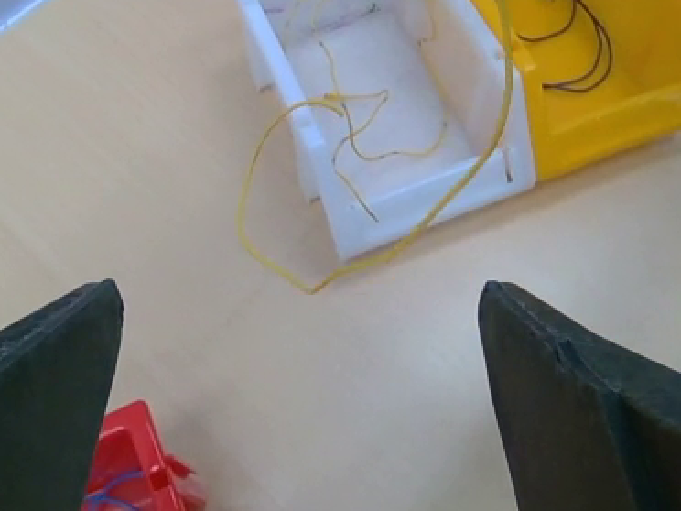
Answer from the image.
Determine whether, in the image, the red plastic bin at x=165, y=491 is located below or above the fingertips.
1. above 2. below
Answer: 2. below
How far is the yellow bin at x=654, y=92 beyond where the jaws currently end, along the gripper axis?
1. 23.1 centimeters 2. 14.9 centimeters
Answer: 1. 23.1 centimeters
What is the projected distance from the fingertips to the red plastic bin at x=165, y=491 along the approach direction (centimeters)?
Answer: 1.3 centimeters
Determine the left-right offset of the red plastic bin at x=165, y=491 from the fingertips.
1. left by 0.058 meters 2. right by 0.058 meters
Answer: 1. left by 0.058 meters
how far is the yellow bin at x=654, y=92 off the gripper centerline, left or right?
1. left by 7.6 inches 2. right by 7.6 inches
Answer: 2. right by 7.6 inches
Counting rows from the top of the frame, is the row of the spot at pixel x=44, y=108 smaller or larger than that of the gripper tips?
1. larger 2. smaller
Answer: 2. smaller
